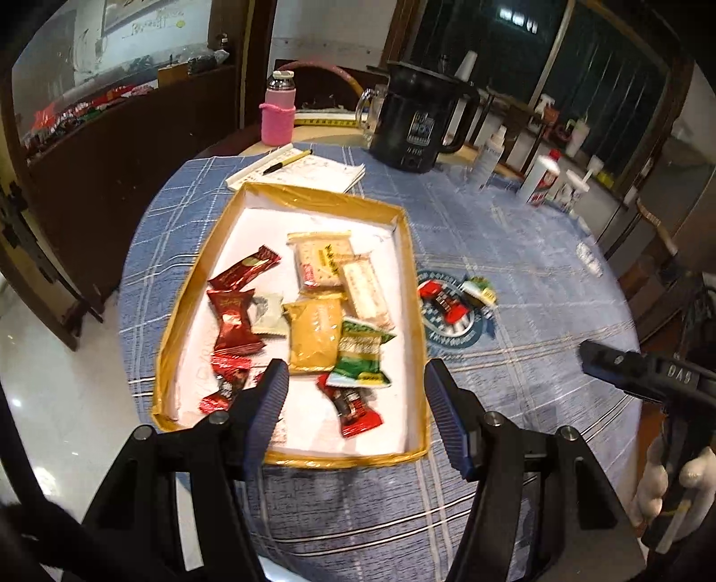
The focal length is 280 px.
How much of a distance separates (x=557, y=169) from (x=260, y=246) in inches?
28.48

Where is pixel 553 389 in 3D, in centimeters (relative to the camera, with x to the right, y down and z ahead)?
(27.2, 13.0, 29.1)

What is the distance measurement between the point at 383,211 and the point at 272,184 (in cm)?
15.8

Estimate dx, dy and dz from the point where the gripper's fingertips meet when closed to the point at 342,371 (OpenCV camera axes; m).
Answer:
(-0.011, 0.029, 0.096)

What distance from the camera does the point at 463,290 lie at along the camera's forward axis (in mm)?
328

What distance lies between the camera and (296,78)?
51.03 inches

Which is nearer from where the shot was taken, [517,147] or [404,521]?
[404,521]

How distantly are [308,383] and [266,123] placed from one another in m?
0.582

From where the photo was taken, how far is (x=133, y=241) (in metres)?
0.337

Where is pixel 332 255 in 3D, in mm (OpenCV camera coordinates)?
(-26, -46, 312)

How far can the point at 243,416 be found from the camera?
0.077m

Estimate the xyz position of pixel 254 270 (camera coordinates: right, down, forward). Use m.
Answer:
(-0.112, -0.027, 0.288)

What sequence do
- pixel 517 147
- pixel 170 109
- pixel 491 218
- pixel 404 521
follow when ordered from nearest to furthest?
1. pixel 404 521
2. pixel 491 218
3. pixel 170 109
4. pixel 517 147

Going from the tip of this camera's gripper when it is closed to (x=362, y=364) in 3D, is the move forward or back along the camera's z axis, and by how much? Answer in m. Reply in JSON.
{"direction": "forward", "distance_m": 0.095}

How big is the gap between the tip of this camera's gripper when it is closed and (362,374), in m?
0.097

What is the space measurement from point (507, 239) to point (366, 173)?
11.96 inches

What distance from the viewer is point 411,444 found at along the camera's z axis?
214 mm

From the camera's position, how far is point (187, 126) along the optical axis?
99.4cm

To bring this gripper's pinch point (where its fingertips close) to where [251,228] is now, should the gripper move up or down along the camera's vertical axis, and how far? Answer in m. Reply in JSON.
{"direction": "up", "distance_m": 0.122}

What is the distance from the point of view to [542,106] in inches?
40.60

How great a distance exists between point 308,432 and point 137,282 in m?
0.299

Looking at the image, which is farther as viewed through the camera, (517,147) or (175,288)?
(517,147)

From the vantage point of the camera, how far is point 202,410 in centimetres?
19.2

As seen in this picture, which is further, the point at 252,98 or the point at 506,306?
the point at 252,98

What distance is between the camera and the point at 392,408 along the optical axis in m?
0.241

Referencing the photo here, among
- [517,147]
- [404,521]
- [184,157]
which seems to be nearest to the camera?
[404,521]

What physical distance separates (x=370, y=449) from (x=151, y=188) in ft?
4.658
